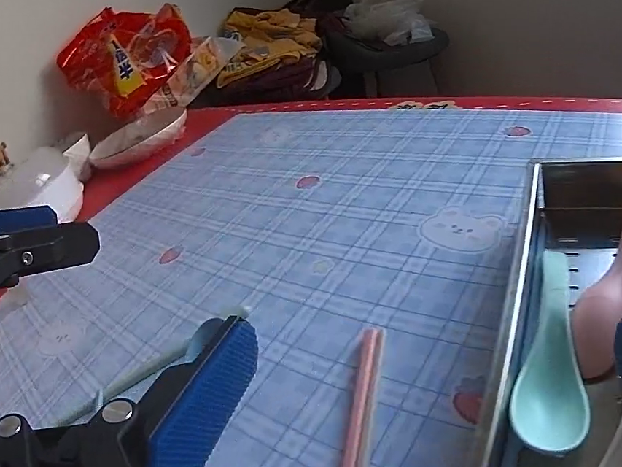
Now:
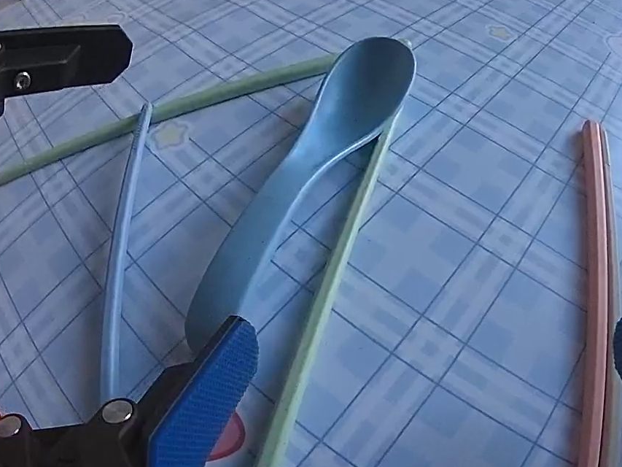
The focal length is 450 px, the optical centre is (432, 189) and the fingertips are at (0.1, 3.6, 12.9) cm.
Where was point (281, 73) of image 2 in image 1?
[172, 352]
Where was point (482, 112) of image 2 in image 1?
[291, 349]
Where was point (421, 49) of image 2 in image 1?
[258, 308]
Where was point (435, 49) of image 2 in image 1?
[269, 303]
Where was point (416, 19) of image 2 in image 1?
[260, 279]
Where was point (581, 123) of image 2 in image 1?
[369, 331]
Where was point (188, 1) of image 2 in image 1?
[122, 302]
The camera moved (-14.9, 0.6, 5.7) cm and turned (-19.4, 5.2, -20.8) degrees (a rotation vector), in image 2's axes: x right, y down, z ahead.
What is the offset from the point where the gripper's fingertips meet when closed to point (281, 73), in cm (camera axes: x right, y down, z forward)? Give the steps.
Match in image 1: (172, 352)
Lens distortion: too large to triangulate
Estimated depth ≈ 19.7 cm
Right of the camera ≈ -7.1 cm
Down from the camera ≈ -5.4 cm
From the fingertips = (right, down, depth) - fingertips = (-7.1, -5.4, 19.7) - (0.1, 3.6, 12.9) = (-7.2, -9.0, 6.8) cm
Between the fingers? no
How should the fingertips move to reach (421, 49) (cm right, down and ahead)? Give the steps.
Match in image 1: (258, 308)
Lens distortion: too large to triangulate
Estimated depth ≈ 23.2 cm
Right of the camera ≈ -0.6 cm
Down from the camera ≈ -7.5 cm
From the fingertips = (right, down, depth) - fingertips = (-0.6, -7.5, 23.2) - (0.1, 3.6, 12.9) = (-0.7, -11.1, 10.3) cm
Between the fingers? no
